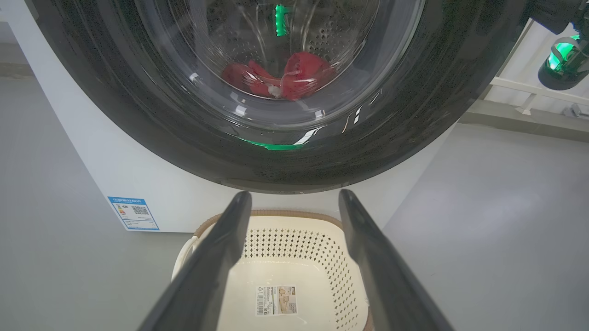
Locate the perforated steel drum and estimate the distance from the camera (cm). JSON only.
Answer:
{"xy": [331, 31], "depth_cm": 31.8}

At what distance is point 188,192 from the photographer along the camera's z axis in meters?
0.420

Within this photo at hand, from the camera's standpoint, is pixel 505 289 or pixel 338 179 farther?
pixel 505 289

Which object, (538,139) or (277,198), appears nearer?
(277,198)

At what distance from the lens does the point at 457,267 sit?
0.553 m

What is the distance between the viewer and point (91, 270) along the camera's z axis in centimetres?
44.8

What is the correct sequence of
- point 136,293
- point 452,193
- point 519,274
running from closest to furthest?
1. point 136,293
2. point 519,274
3. point 452,193

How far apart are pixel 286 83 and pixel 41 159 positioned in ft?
2.581

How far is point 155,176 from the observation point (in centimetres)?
38.7

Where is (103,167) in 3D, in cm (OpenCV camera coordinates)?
(-31.5, 1.0, 36.6)

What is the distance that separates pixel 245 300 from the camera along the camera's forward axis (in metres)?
0.437

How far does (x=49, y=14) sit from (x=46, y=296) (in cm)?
51.5

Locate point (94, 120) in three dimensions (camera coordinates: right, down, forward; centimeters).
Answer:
(-27.8, -5.7, 30.6)

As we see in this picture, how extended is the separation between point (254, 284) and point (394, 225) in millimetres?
409

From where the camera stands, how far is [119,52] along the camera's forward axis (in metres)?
0.234

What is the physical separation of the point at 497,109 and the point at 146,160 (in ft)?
5.522

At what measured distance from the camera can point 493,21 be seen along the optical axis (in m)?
0.207

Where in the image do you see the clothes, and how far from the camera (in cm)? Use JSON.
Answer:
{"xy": [298, 76], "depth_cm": 36.4}

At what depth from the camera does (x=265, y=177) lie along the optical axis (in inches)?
13.33
